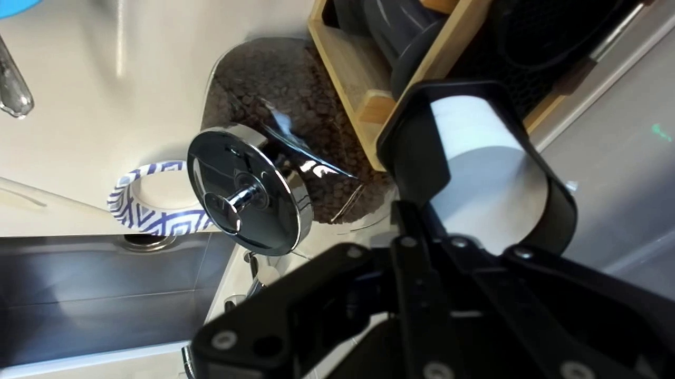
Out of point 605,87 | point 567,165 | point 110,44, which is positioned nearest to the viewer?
point 605,87

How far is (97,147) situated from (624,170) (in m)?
0.507

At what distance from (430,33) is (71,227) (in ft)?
1.778

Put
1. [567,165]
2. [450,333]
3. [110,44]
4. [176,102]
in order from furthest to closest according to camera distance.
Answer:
[176,102] > [110,44] > [567,165] > [450,333]

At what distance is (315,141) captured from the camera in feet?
1.043

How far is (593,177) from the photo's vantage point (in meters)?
0.286

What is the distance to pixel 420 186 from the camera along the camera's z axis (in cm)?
16.5

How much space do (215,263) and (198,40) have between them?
0.786 metres

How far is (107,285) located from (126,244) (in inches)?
9.83

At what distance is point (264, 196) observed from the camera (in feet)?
1.073

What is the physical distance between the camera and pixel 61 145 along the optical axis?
42.7 centimetres

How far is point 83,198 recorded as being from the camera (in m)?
0.500

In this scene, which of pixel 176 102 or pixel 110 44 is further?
pixel 176 102

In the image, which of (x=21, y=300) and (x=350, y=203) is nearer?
(x=350, y=203)

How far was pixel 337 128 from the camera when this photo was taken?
32.8 cm

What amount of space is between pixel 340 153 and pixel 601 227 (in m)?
0.203

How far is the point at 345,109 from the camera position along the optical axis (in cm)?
31.4

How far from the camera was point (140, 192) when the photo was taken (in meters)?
0.512

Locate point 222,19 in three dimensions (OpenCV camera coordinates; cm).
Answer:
(-11.3, -16.4, 36.9)

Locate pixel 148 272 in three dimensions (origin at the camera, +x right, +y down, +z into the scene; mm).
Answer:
(-549, 233, 1105)

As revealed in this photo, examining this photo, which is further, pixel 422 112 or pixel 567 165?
pixel 567 165

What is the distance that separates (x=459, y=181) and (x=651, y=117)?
7.28 inches

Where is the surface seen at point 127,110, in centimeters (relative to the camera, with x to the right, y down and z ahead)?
(-23.0, -8.7, 41.7)
